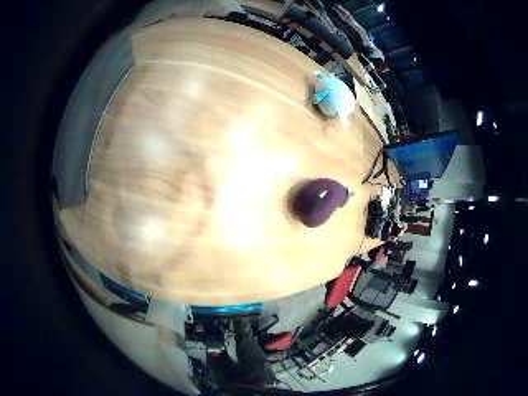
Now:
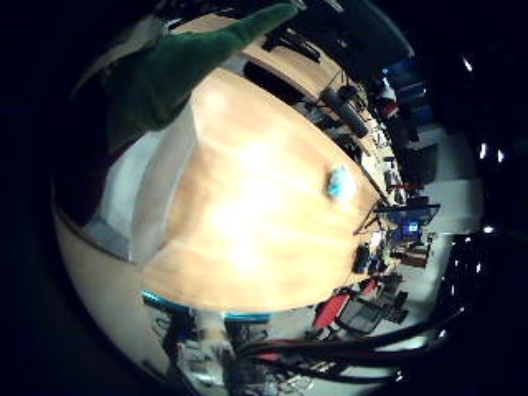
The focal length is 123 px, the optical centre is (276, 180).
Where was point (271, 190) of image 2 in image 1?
[217, 91]
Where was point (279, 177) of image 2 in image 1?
[231, 77]
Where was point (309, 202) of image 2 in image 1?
[286, 113]
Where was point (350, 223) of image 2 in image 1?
[355, 161]
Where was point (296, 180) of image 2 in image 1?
[259, 83]
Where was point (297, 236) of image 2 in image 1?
[274, 165]
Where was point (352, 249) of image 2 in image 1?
[363, 205]
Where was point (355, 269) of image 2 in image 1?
[369, 231]
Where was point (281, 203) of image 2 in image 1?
[235, 108]
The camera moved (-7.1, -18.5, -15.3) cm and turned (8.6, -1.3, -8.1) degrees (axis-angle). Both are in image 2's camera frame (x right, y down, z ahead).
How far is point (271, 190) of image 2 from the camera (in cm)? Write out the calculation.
Same point in image 1: (217, 91)
Lens distortion: too large to triangulate
Estimated depth ≈ 36.7 cm
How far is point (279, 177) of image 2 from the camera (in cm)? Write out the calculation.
Same point in image 1: (231, 77)
Lens distortion: too large to triangulate
Estimated depth ≈ 38.4 cm
